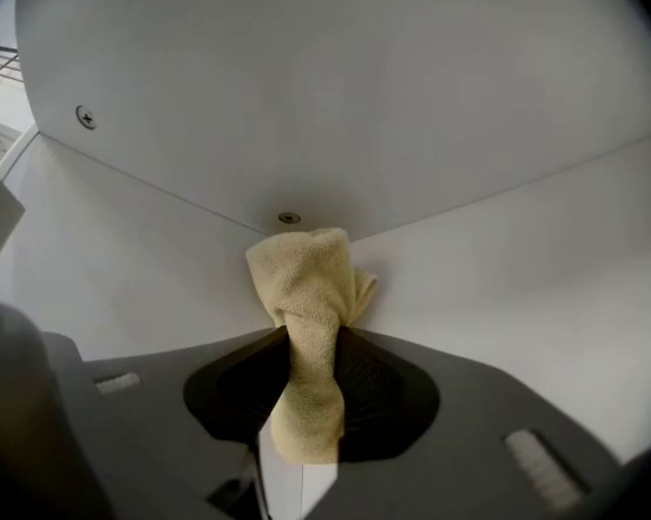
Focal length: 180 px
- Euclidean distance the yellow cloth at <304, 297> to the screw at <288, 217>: 4.8cm.
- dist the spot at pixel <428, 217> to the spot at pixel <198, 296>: 14.1cm.
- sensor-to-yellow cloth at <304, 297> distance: 9.4cm.
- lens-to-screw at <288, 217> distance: 10.2cm.
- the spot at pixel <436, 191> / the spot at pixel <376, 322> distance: 9.3cm.
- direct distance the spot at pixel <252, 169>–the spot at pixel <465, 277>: 12.7cm.
